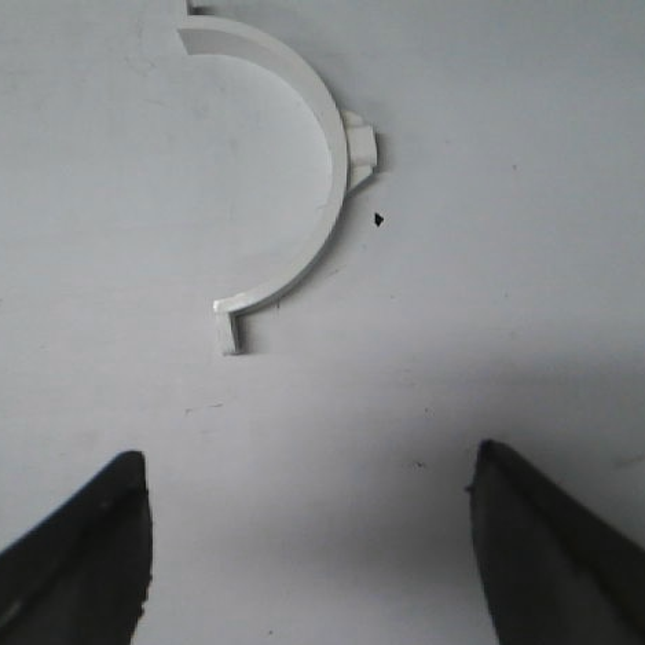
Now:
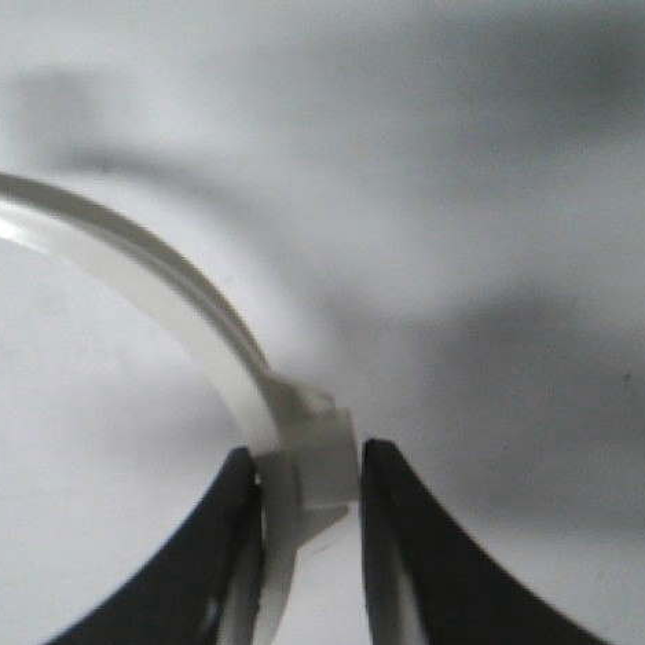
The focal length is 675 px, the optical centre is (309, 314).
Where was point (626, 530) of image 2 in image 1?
[517, 265]
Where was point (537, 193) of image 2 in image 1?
[456, 66]
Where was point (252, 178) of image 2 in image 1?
[308, 49]
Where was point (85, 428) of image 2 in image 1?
[199, 183]
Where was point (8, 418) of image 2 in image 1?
[156, 174]
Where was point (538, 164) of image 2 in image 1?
[456, 51]
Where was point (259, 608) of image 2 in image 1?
on the gripper
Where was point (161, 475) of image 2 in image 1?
[239, 215]
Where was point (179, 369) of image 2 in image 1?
[257, 151]
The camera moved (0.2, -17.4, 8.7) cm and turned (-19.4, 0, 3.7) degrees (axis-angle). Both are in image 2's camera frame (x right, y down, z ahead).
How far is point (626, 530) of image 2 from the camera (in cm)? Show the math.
Match in image 1: (517, 265)
Lens distortion: small
Without the rotation = (517, 265) rotated by (19.4, 0, -3.7) degrees = (524, 5)
Parallax in y = 5 - 530 = -525 px
Pixels from centre = 5 - 314 = -309 px
Depth = (focal length × move down - pixels from centre × move ahead) / parallax = (675 × (-17.4) - (-309) × 8.7) / (-525) = (-11745 - (-2688.3)) / (-525) = -9056.7 / (-525) = 17.3 cm
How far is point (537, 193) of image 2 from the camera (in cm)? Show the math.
Match in image 1: (456, 66)
Lens distortion: small
Without the rotation = (456, 66) rotated by (19.4, 0, -3.7) degrees = (460, -256)
Parallax in y = -256 - 193 = -449 px
Pixels from centre = -256 - 314 = -570 px
Depth = (focal length × move down - pixels from centre × move ahead) / parallax = (675 × (-17.4) - (-570) × 8.7) / (-449) = (-11745 - (-4959)) / (-449) = -6786 / (-449) = 15.1 cm
